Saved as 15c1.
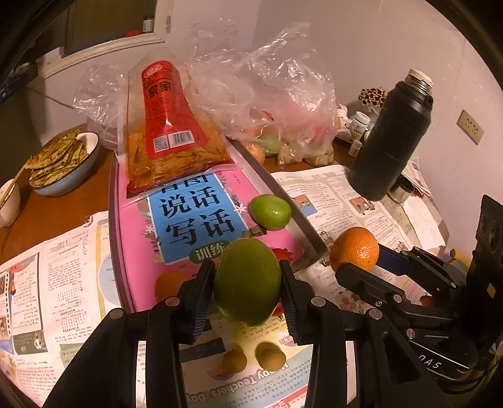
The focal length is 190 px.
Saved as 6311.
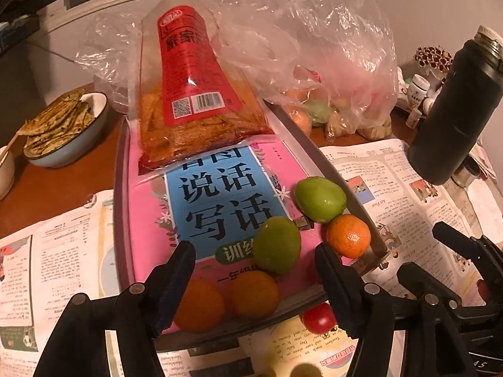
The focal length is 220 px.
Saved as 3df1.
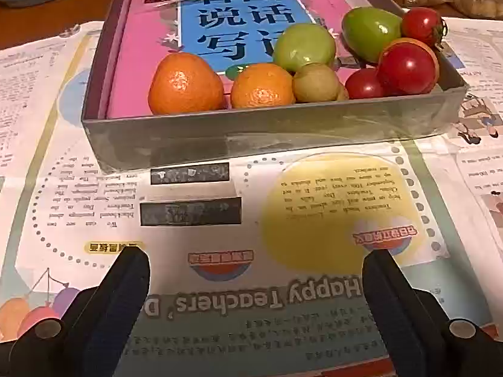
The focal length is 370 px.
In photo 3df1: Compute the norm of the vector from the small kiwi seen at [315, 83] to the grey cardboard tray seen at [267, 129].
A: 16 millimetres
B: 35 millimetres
B
